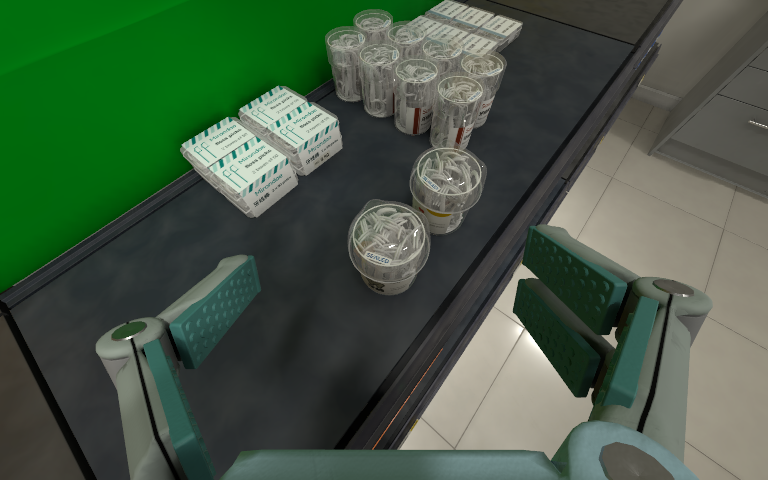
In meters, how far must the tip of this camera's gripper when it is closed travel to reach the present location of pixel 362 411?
0.179

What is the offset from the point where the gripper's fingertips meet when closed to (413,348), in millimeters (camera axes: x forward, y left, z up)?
(140, -26, -89)

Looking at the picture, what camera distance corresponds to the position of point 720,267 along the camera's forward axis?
4.798ft

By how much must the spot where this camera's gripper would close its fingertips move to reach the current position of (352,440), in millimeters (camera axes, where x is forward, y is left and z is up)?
(96, 27, -146)

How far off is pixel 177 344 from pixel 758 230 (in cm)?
261.0

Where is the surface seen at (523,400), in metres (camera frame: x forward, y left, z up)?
(1.186, -0.588, -0.676)

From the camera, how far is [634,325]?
6.1cm

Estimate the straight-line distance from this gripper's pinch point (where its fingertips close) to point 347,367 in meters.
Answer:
0.162

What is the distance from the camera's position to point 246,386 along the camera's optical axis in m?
0.247

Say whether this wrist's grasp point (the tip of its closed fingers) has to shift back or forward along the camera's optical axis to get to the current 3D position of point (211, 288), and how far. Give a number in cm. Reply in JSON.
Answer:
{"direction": "back", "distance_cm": 2.9}

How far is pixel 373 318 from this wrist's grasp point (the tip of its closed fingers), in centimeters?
15.7

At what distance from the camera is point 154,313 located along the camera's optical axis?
0.919ft

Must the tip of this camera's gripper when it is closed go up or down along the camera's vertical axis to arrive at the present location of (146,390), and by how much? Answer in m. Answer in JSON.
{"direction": "down", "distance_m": 0.019}

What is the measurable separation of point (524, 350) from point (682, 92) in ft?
7.286

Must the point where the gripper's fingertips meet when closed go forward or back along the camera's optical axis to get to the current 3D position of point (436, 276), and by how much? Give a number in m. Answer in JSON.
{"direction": "forward", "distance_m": 0.164}

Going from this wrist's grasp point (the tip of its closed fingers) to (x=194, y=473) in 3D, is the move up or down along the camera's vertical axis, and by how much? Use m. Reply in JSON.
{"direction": "down", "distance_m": 0.031}

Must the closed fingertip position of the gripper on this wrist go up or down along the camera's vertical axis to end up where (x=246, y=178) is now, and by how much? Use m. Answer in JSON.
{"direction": "up", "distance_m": 0.081}

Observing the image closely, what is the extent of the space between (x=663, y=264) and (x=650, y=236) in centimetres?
17.0

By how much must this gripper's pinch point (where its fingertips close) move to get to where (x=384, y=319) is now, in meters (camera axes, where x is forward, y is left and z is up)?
(0.143, 0.002, -0.062)

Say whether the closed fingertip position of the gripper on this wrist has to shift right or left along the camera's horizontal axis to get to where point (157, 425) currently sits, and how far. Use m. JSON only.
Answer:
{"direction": "left", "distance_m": 0.046}
